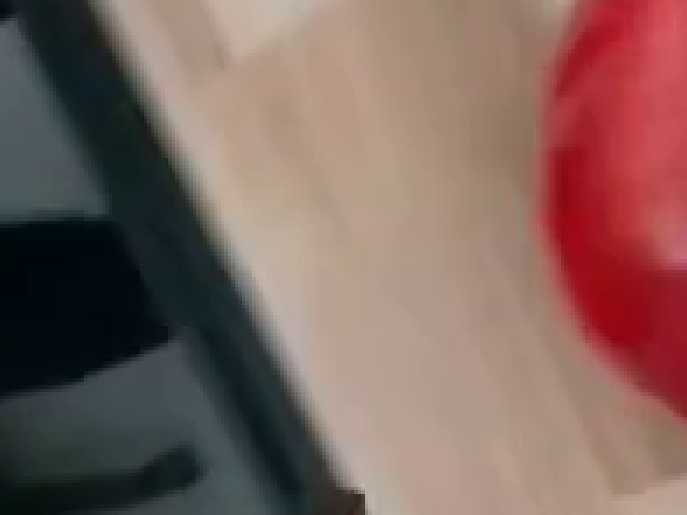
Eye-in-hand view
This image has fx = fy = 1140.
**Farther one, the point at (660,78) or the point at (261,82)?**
the point at (261,82)

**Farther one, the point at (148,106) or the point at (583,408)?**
the point at (148,106)

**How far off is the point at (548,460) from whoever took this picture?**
around 212 mm

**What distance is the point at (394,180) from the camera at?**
around 215 mm

